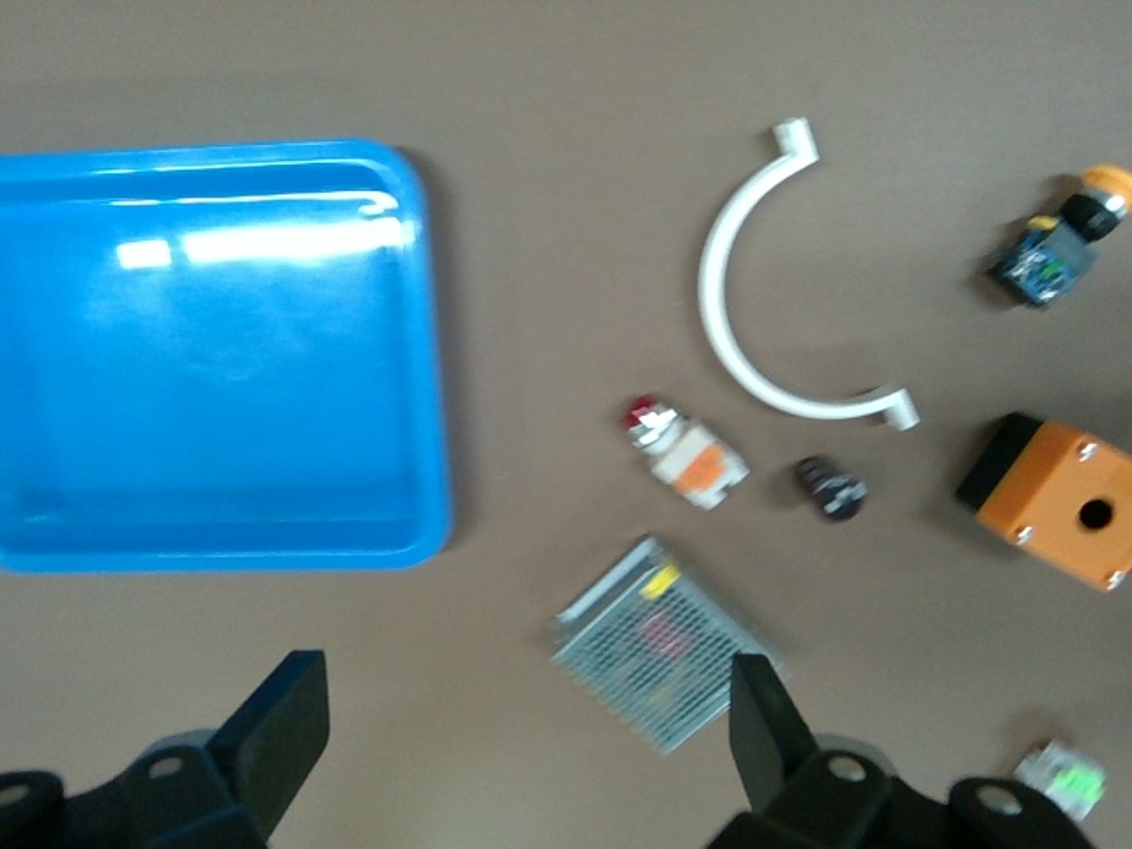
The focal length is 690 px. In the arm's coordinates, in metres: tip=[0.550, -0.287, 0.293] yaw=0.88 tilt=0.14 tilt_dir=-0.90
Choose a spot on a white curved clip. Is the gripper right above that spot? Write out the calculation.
White curved clip: at (796, 140)
Spot straight below the gripper: (568, 424)
Offset right in the picture ~ 0.133 m
Offset up in the picture ~ 0.167 m
Picture right, in the arm's axes = (cos(yaw), sin(yaw)) = (cos(0.88), sin(0.88)) = (0.637, 0.771)
Picture up, in the arm's axes = (-sin(yaw), cos(yaw)) = (-0.771, 0.637)
Move = offset right * picture right + offset up * picture up = 0.133 * (0.637, 0.771) + 0.167 * (-0.771, 0.637) = (-0.044, 0.209) m
New position = tip + move = (0.550, -0.287) + (-0.044, 0.209) = (0.506, -0.078) m
Length of the move = sqrt((-0.044)**2 + 0.209**2) = 0.214 m
Lined up (within 0.02 m)? 0.214 >= 0.02, so no
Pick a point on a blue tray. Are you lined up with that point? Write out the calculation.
Blue tray: at (221, 372)
Spot straight below the gripper: (568, 424)
Offset right in the picture ~ -0.228 m
Offset up in the picture ~ 0.040 m
Picture right, in the arm's axes = (cos(yaw), sin(yaw)) = (cos(0.88), sin(0.88)) = (0.637, 0.771)
Picture up, in the arm's axes = (-sin(yaw), cos(yaw)) = (-0.771, 0.637)
Move = offset right * picture right + offset up * picture up = -0.228 * (0.637, 0.771) + 0.040 * (-0.771, 0.637) = (-0.176, -0.150) m
New position = tip + move = (0.550, -0.287) + (-0.176, -0.150) = (0.374, -0.437) m
Length of the move = sqrt((-0.176)**2 + (-0.150)**2) = 0.231 m
Lined up (within 0.02 m)? 0.231 >= 0.02, so no
